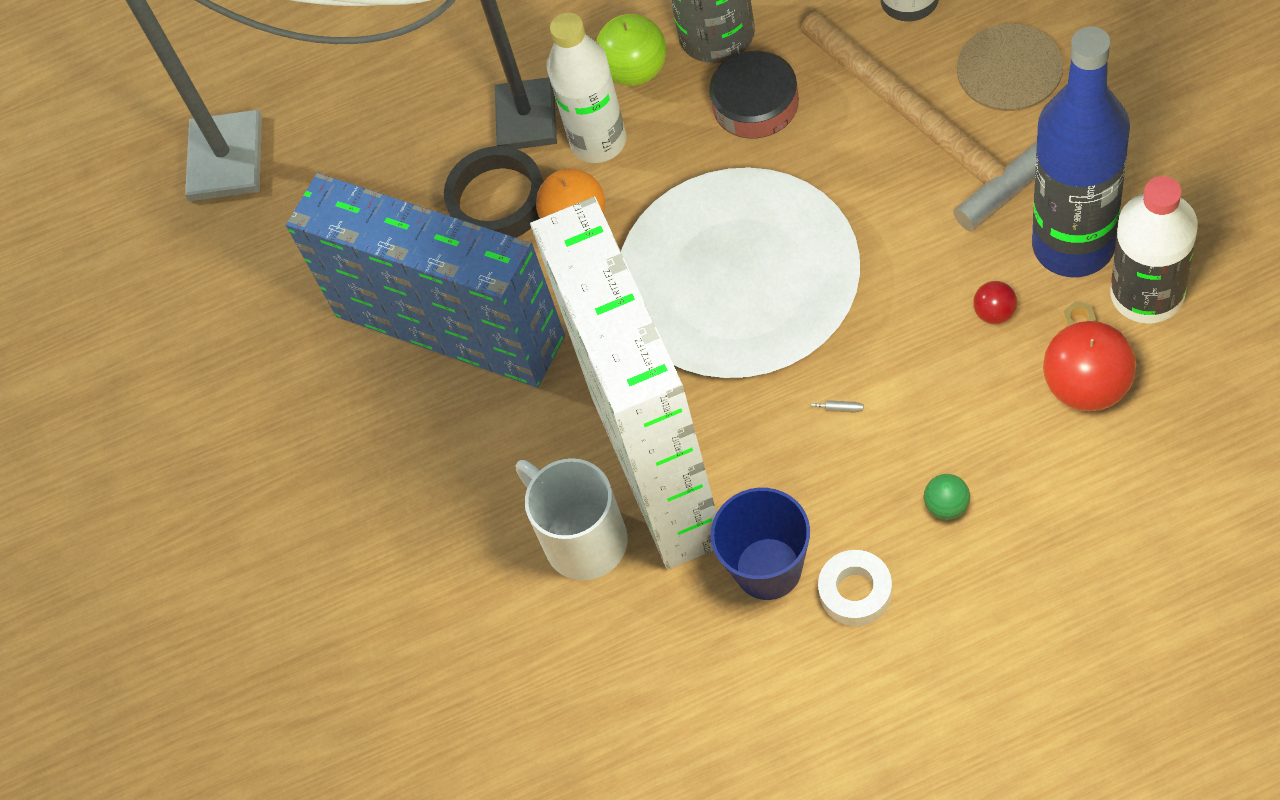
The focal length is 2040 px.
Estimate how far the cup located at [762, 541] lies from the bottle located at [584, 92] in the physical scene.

0.45 metres

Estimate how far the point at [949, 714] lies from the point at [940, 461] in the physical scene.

0.23 metres

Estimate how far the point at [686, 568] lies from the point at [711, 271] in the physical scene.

0.30 metres

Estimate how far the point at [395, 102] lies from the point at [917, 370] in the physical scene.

0.61 metres

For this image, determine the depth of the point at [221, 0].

2.16 metres

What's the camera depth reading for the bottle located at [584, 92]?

1.89 metres

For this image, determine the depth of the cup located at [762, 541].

1.78 metres

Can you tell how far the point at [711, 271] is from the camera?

1.91 metres

